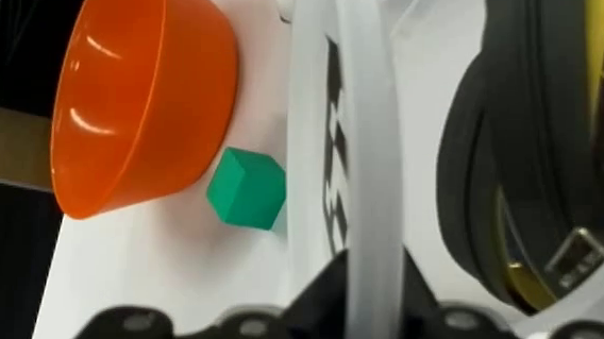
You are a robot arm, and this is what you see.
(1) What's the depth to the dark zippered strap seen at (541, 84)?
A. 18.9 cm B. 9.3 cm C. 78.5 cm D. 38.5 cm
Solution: A. 18.9 cm
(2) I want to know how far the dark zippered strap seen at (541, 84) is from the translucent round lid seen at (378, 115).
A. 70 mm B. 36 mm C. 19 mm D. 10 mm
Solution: A. 70 mm
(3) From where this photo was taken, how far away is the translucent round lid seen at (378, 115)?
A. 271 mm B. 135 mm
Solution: B. 135 mm
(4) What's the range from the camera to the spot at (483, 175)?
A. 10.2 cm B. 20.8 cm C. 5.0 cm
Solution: B. 20.8 cm
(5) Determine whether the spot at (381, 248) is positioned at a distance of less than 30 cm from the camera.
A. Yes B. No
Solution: A. Yes
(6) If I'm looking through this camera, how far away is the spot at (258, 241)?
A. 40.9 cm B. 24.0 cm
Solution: A. 40.9 cm
